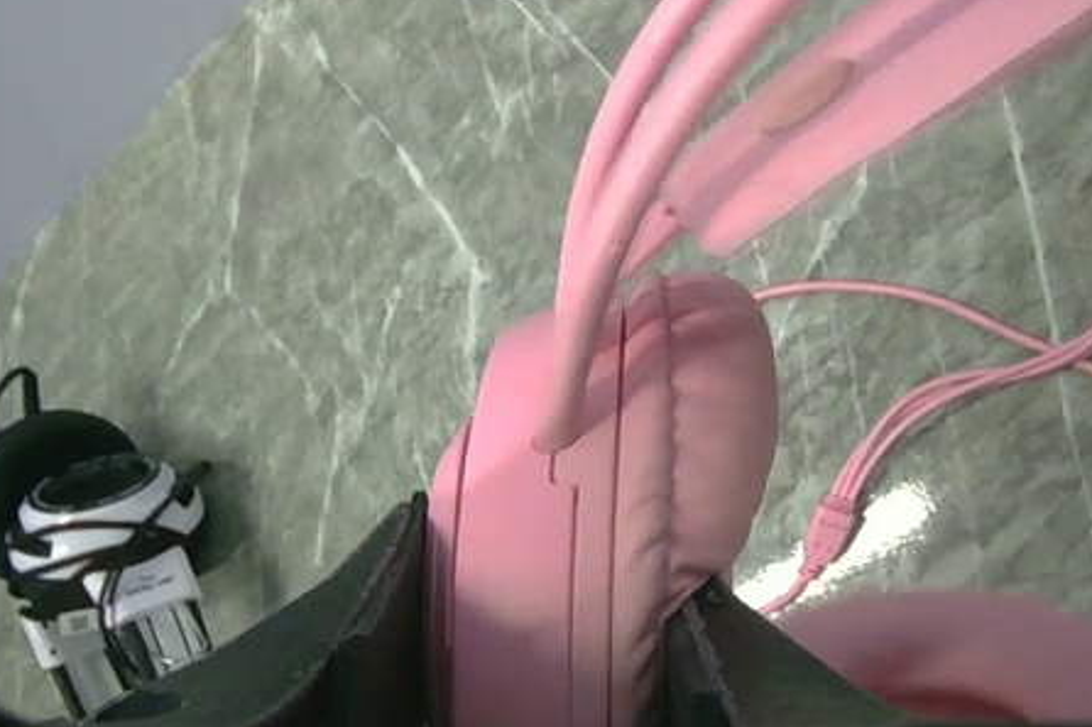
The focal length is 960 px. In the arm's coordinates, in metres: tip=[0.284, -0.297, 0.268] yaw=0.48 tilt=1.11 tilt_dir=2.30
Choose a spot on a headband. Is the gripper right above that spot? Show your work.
Headband: pixel (985, 1)
Where the gripper would land: (865, 570)
Offset right in the picture ≈ 0.069 m
Offset up in the picture ≈ 0.050 m
Picture right, in the arm's axes = (cos(yaw), sin(yaw)) = (cos(0.48), sin(0.48)) = (0.887, 0.462)
Picture up, in the arm's axes = (-sin(yaw), cos(yaw)) = (-0.462, 0.887)
Move = offset right * picture right + offset up * picture up = 0.069 * (0.887, 0.462) + 0.050 * (-0.462, 0.887) = (0.038, 0.076) m
Goal = tip + move = (0.284, -0.297) + (0.038, 0.076) = (0.322, -0.221) m
Length of the move = sqrt(0.038^2 + 0.076^2) = 0.085 m
Lined up (within 0.02 m)? 0.085 >= 0.02, so no
